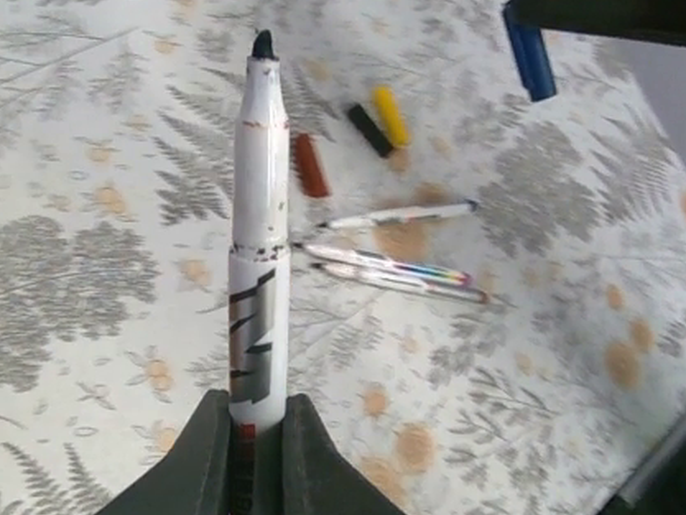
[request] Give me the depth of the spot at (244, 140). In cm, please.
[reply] approx. 10.1 centimeters
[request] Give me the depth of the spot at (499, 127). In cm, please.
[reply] approx. 57.4 centimeters
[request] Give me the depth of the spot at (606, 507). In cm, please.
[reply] approx. 50.6 centimeters
